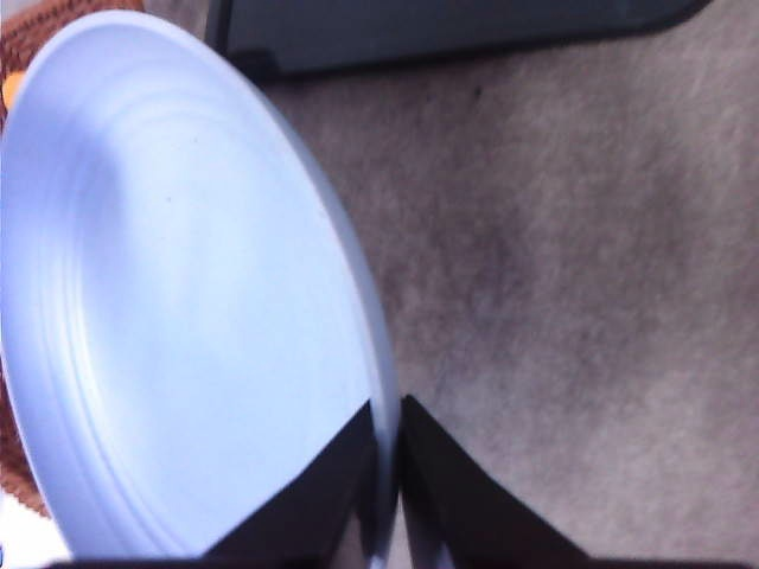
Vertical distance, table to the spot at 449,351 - 0.0 cm
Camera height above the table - 19.1 cm
